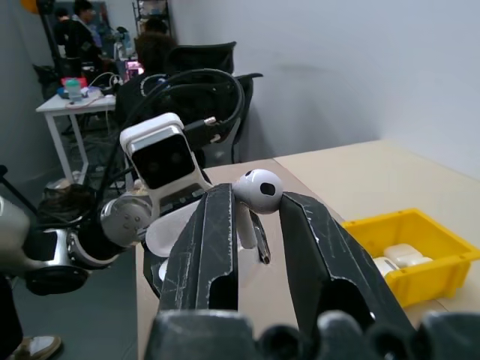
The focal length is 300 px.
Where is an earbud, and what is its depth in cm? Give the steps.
Position in the image: (259, 189)
Endpoints: (241, 177), (279, 203)
Apparent span = sqrt((279 - 241)^2 + (203 - 177)^2) = 46 px
True span: about 1.5 cm
Distance from the camera = focal length * true span / apparent span = 300 * 1.5 / 46 = 9.8 cm
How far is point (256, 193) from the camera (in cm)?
9.3
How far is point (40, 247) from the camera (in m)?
0.34
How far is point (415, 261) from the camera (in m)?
0.40
